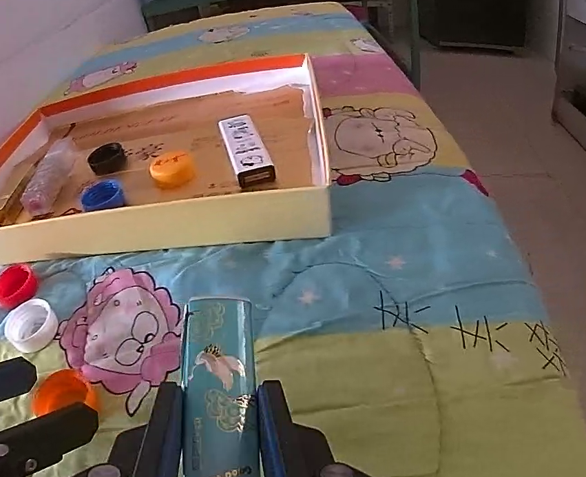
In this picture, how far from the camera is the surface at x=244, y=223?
0.227 meters
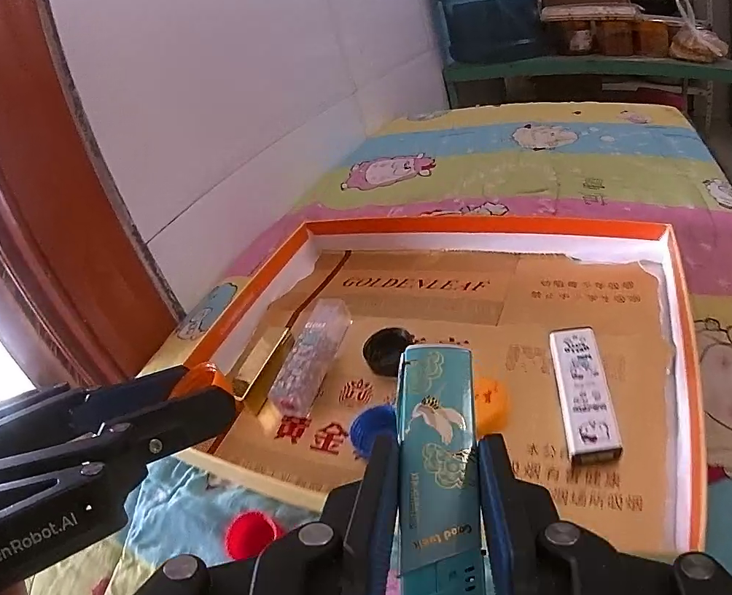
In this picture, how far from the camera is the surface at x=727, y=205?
0.308 meters
